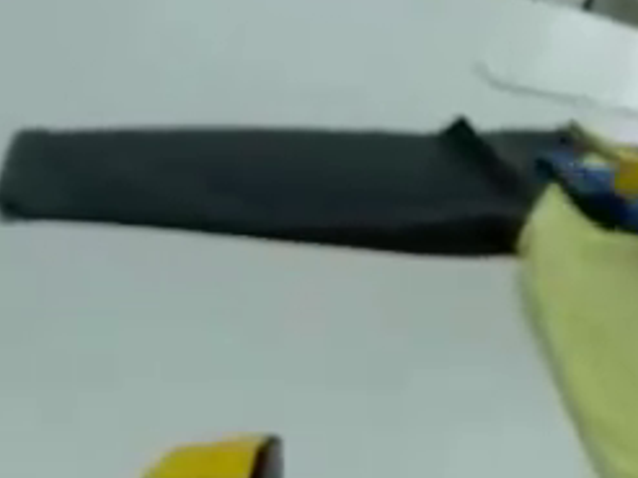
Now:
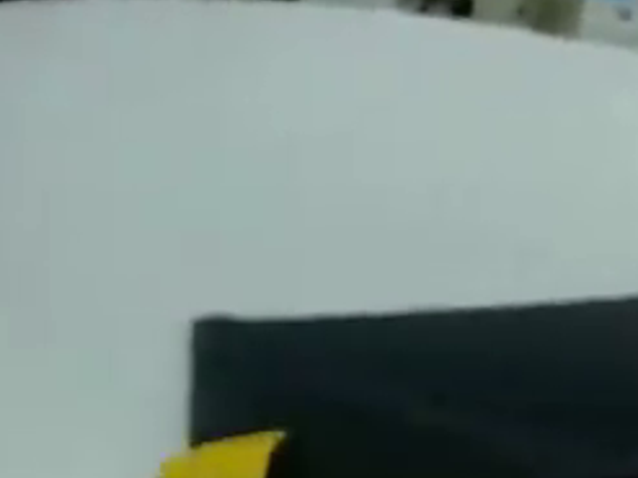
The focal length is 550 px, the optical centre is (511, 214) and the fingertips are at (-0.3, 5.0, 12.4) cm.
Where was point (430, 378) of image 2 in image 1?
[176, 165]
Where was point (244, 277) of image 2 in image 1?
[61, 111]
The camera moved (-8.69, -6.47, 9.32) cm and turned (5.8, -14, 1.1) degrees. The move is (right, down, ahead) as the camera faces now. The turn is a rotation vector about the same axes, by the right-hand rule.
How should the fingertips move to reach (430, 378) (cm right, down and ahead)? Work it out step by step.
In image 1: (176, 165)
Lens distortion: too large to triangulate
Depth by eye ≈ 22.1 cm
Right of the camera ≈ -3.4 cm
Down from the camera ≈ 6.9 cm
From the fingertips = (right, down, depth) − fingertips = (-3.4, 6.9, 22.1) − (-0.3, 5.0, 12.4) = (-3.1, 1.9, 9.7) cm
If I closed now, would that point be between the fingertips? no
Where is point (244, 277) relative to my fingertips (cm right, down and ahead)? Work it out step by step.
In image 1: (61, 111)
Lens distortion: too large to triangulate
Depth by eye ≈ 24.8 cm
Right of the camera ≈ -13.2 cm
Down from the camera ≈ 3.1 cm
From the fingertips = (right, down, depth) − fingertips = (-13.2, 3.1, 24.8) − (-0.3, 5.0, 12.4) = (-12.9, -1.9, 12.4) cm
If I closed now, would that point be between the fingertips? no
